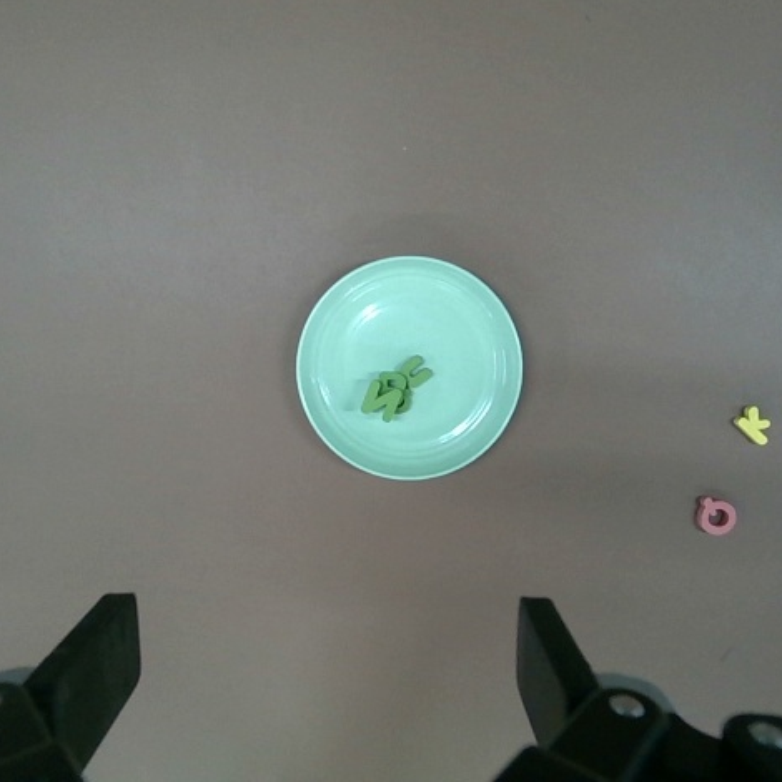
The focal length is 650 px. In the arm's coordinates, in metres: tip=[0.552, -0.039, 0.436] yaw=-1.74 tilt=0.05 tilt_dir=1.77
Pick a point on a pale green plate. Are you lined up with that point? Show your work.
Pale green plate: at (461, 333)
Where the gripper would land: (379, 407)
Gap right in the picture: about 0.076 m
Gap up in the picture: about 0.066 m
Picture right, in the arm's axes = (cos(yaw), sin(yaw)) = (cos(-1.74), sin(-1.74)) = (-0.168, -0.986)
Picture up, in the arm's axes = (-sin(yaw), cos(yaw)) = (0.986, -0.168)
Move = gap right * picture right + gap up * picture up = 0.076 * (-0.168, -0.986) + 0.066 * (0.986, -0.168) = (0.052, -0.086) m
New position = tip + move = (0.552, -0.039) + (0.052, -0.086) = (0.604, -0.125) m
Distance to move = sqrt(0.052^2 + (-0.086)^2) = 0.100 m
Lined up (within 0.02 m)? 0.100 >= 0.02, so no
